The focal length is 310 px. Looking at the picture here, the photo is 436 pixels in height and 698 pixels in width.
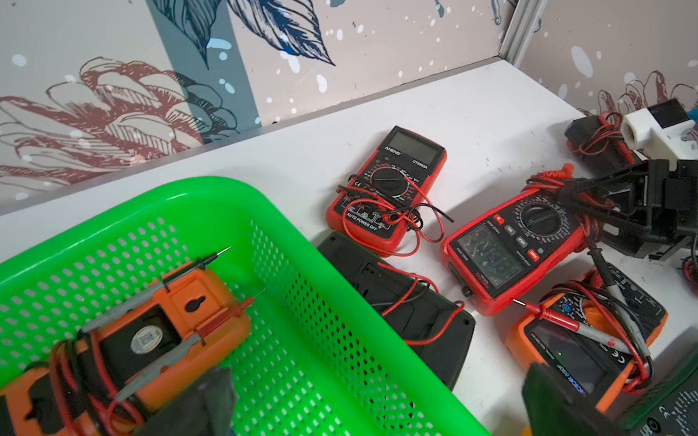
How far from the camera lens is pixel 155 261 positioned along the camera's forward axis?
290mm

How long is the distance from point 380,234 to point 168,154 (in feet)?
1.109

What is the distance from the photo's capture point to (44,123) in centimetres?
38.3

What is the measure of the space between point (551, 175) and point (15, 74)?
57.3 cm

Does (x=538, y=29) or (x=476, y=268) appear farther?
(x=538, y=29)

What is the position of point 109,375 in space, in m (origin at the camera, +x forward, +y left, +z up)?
(0.240, 0.166, -0.103)

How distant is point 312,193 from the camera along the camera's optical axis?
0.403 metres

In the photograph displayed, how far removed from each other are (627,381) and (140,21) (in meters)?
0.590

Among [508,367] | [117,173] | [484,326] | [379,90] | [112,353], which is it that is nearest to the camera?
[112,353]

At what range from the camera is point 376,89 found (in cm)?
57.7

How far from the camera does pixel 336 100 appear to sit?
1.795ft

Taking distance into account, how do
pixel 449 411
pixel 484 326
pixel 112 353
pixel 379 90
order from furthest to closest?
pixel 379 90 → pixel 484 326 → pixel 112 353 → pixel 449 411

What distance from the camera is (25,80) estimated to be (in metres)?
0.353

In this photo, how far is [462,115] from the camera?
0.509 m

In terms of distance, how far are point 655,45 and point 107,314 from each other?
2.597 ft

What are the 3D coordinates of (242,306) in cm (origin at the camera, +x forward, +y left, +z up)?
(27.1, 8.6, -6.8)

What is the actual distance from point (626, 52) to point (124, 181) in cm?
80.4

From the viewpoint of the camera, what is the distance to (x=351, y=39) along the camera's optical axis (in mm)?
499

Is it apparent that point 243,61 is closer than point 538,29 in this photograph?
Yes

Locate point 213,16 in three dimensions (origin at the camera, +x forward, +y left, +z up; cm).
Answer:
(39.3, 16.6, 23.6)

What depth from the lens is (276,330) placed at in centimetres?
29.7

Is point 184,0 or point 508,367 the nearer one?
point 508,367

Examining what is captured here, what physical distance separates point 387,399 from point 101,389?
0.196 m
